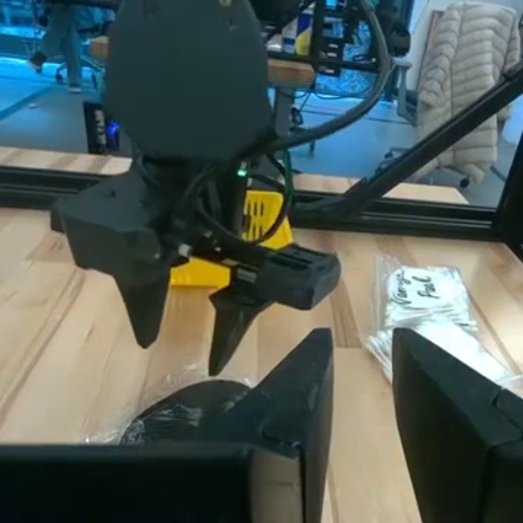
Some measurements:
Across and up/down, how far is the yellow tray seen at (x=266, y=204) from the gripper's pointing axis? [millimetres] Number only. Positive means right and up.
[-74, -53]
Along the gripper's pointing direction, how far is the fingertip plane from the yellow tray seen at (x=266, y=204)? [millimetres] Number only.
395
